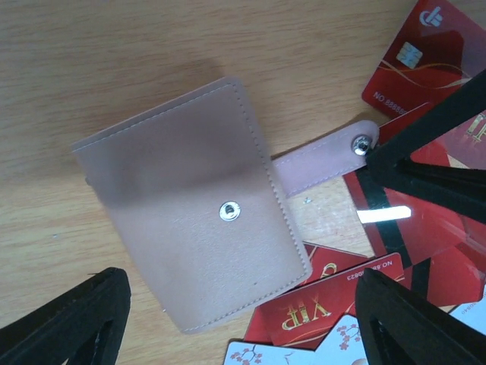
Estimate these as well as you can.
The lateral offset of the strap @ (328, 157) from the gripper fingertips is 0.04 metres to the right.
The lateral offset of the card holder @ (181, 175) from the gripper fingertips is 0.03 metres to the left.
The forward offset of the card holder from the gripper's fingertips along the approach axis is 0.04 metres.
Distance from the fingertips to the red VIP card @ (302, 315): 0.10 metres.
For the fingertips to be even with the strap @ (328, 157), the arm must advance 0.07 metres.
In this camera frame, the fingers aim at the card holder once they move up.
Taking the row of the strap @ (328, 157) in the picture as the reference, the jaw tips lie below it.
